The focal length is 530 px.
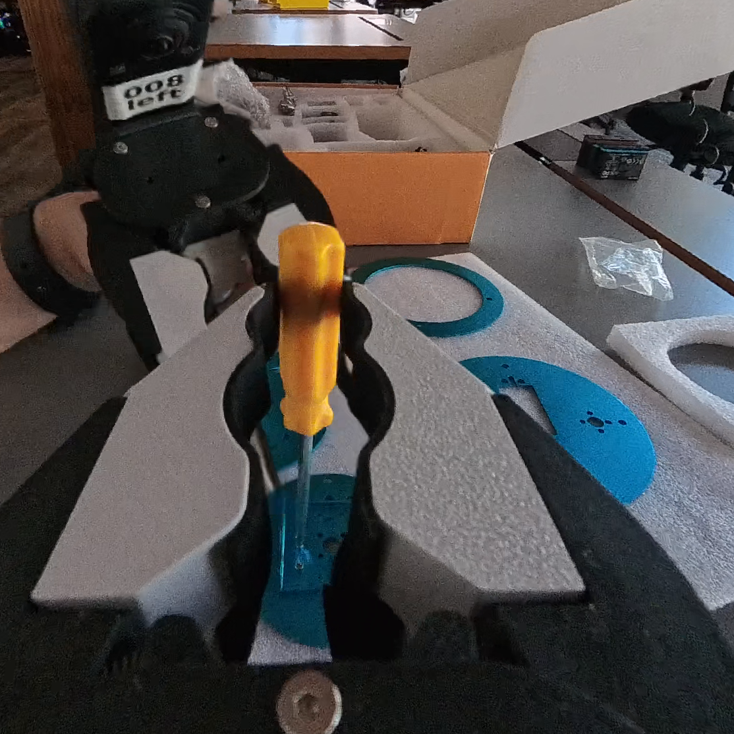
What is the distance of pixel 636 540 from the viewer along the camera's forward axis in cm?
7.5

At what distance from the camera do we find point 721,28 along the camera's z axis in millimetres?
434

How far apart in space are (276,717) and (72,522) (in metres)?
0.039

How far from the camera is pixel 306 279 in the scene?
13.3 centimetres

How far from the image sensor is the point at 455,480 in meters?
0.081

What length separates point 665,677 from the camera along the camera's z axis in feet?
0.201

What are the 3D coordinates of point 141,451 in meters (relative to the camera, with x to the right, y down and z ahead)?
(-0.036, 0.013, 0.081)

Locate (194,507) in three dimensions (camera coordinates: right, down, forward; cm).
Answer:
(-2.5, 1.9, 7.4)

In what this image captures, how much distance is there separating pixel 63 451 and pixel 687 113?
2.423 metres

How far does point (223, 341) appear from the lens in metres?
0.106

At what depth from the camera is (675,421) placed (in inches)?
12.42

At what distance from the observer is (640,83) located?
1.478ft

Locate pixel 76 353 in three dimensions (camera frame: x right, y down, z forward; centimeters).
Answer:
(-18.9, -1.0, 32.6)

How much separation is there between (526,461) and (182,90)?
200 mm

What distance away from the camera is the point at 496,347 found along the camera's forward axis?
36.3cm
